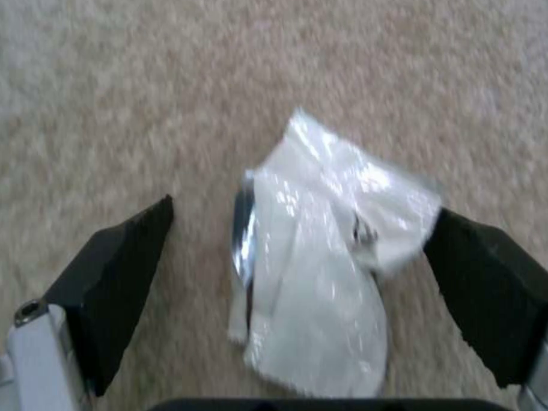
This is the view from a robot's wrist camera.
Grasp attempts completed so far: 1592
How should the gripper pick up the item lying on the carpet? Close both fingers on it gently
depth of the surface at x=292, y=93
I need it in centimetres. 15.1
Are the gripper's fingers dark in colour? Yes, they're black
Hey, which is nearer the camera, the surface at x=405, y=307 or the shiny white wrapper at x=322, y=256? shiny white wrapper at x=322, y=256
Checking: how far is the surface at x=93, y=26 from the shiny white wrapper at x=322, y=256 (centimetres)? 15.3
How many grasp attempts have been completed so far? 1592 grasp attempts
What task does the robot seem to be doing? It seems to be picking up a crumpled piece of plastic from the carpet.
